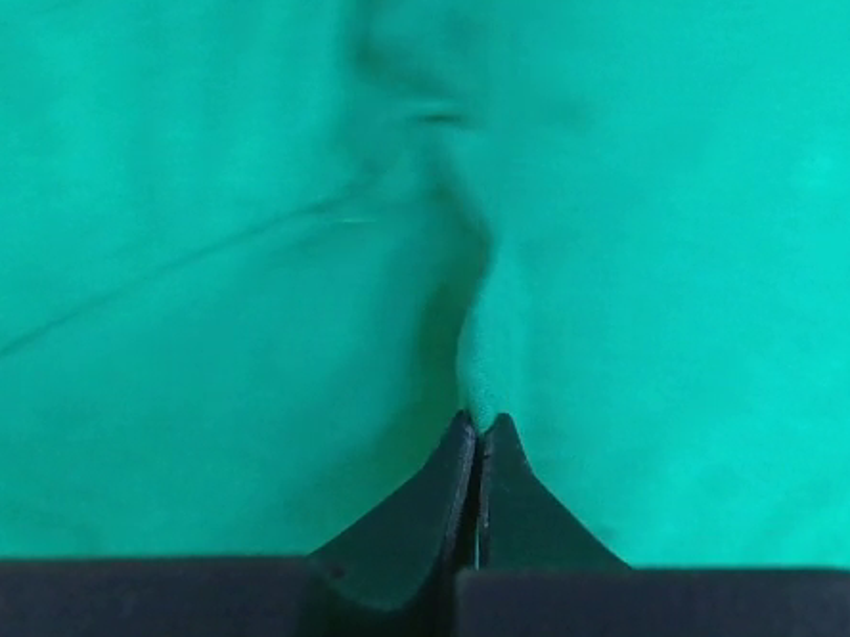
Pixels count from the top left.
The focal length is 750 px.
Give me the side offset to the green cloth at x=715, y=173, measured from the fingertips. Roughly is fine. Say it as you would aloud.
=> five centimetres right
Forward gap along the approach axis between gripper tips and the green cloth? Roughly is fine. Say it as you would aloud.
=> six centimetres
